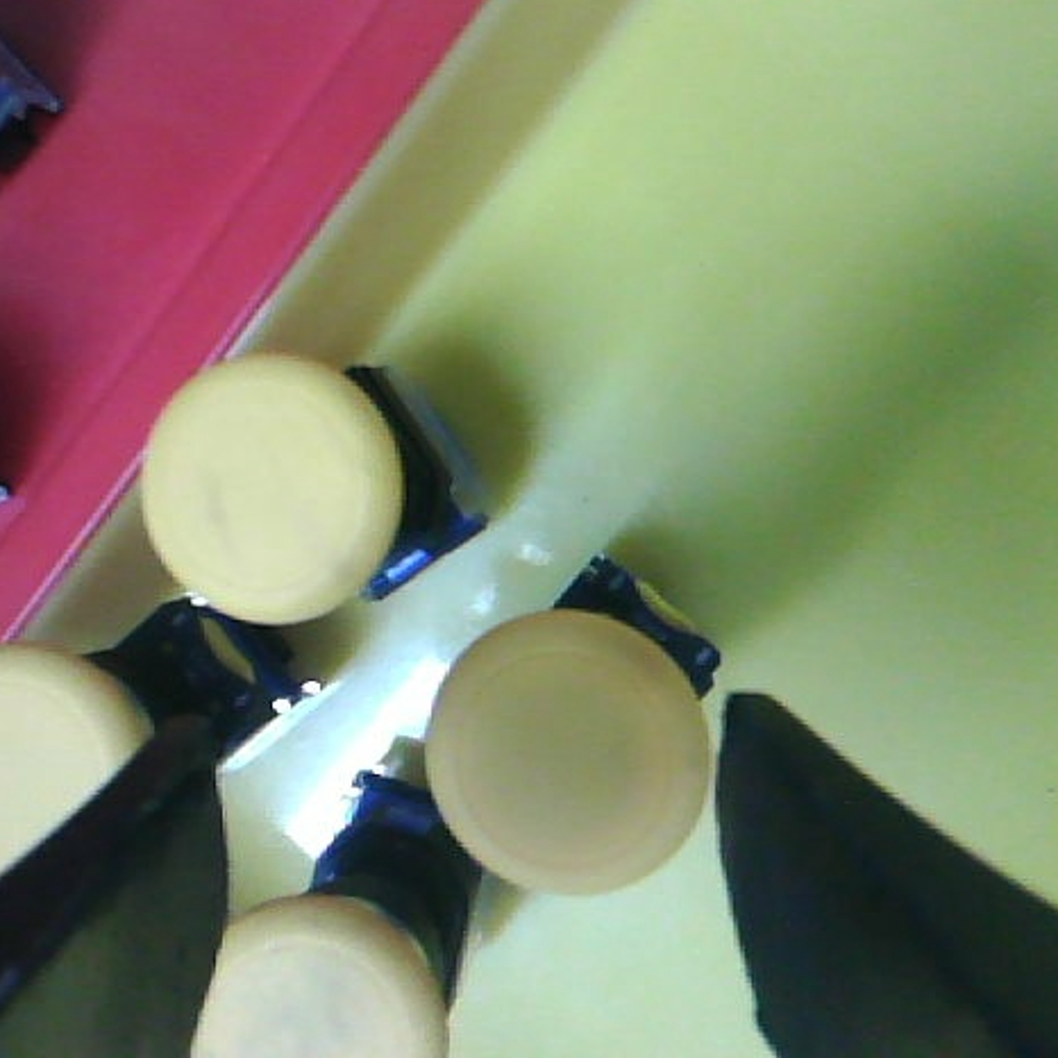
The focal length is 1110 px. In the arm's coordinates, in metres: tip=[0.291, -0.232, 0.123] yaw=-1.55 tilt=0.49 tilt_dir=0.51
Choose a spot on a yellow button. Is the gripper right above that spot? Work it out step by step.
Yellow button: pixel (566, 750)
Going straight down, the gripper lands at: (530, 745)
Error right in the picture: about 0.004 m
Error up in the picture: about 0.000 m
Picture right, in the arm's axes = (cos(yaw), sin(yaw)) = (cos(-1.55), sin(-1.55)) = (0.021, -1.000)
Picture up, in the arm's axes = (-sin(yaw), cos(yaw)) = (1.000, 0.021)
Move = error right * picture right + error up * picture up = 0.004 * (0.021, -1.000) + 0.000 * (1.000, 0.021) = (0.000, -0.004) m
Goal = tip + move = (0.291, -0.232) + (0.000, -0.004) = (0.291, -0.236) m
Distance to move = sqrt(0.000^2 + (-0.004)^2) = 0.004 m
Lined up (within 0.02 m)? 0.004 < 0.02, so yes
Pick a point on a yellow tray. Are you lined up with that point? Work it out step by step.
Yellow tray: pixel (784, 280)
Going straight down, the gripper lands at: (530, 745)
Error right in the picture: about 0.038 m
Error up in the picture: about 0.076 m
Picture right, in the arm's axes = (cos(yaw), sin(yaw)) = (cos(-1.55), sin(-1.55)) = (0.021, -1.000)
Picture up, in the arm's axes = (-sin(yaw), cos(yaw)) = (1.000, 0.021)
Move = error right * picture right + error up * picture up = 0.038 * (0.021, -1.000) + 0.076 * (1.000, 0.021) = (0.077, -0.036) m
Goal = tip + move = (0.291, -0.232) + (0.077, -0.036) = (0.368, -0.268) m
Distance to move = sqrt(0.077^2 + (-0.036)^2) = 0.085 m
Lined up (within 0.02 m)? 0.085 >= 0.02, so no
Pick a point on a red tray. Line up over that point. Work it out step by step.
Red tray: pixel (232, 94)
Going straight down, the gripper lands at: (530, 745)
Error right in the picture: about -0.070 m
Error up in the picture: about 0.123 m
Picture right, in the arm's axes = (cos(yaw), sin(yaw)) = (cos(-1.55), sin(-1.55)) = (0.021, -1.000)
Picture up, in the arm's axes = (-sin(yaw), cos(yaw)) = (1.000, 0.021)
Move = error right * picture right + error up * picture up = -0.070 * (0.021, -1.000) + 0.123 * (1.000, 0.021) = (0.122, 0.073) m
Goal = tip + move = (0.291, -0.232) + (0.122, 0.073) = (0.413, -0.159) m
Distance to move = sqrt(0.122^2 + 0.073^2) = 0.142 m
Already lined up (within 0.02 m)? 0.142 >= 0.02, so no
